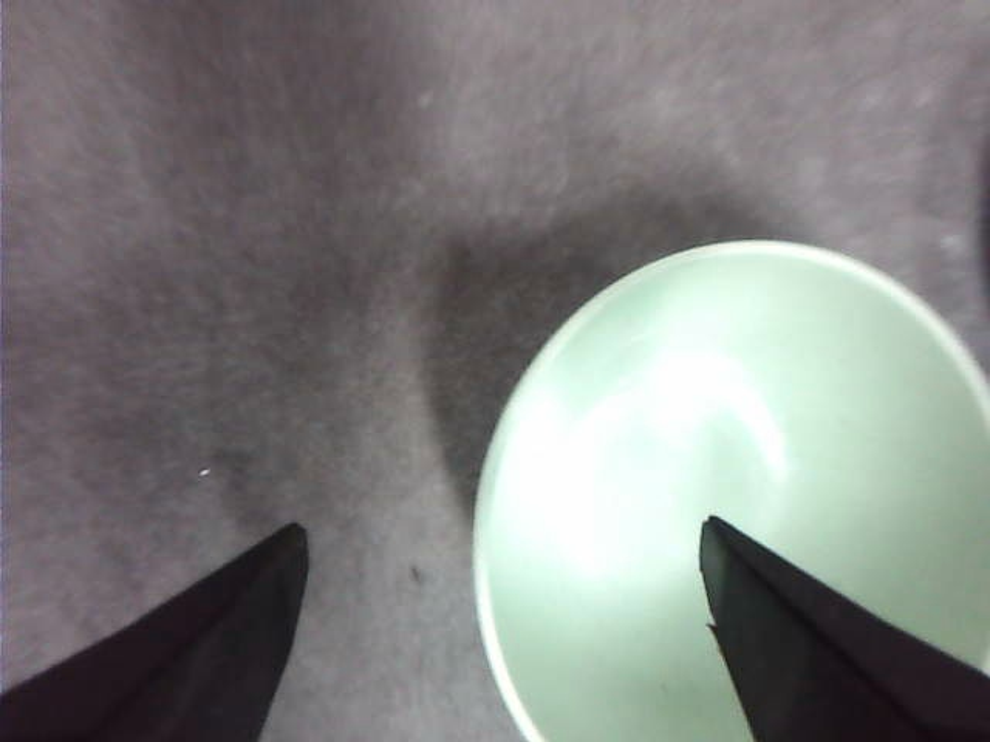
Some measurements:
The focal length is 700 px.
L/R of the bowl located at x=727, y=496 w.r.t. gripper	Right.
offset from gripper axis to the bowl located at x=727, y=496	6 centimetres to the right, 4 centimetres down.
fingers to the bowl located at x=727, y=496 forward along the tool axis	8 centimetres.
